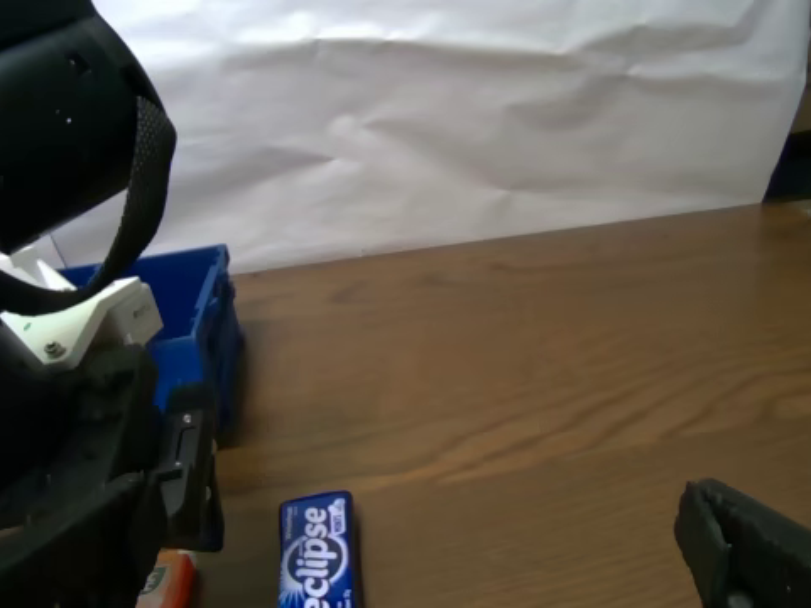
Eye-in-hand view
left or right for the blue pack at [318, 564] left
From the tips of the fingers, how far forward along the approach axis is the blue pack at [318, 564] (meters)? 0.098
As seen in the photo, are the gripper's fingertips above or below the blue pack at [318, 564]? above
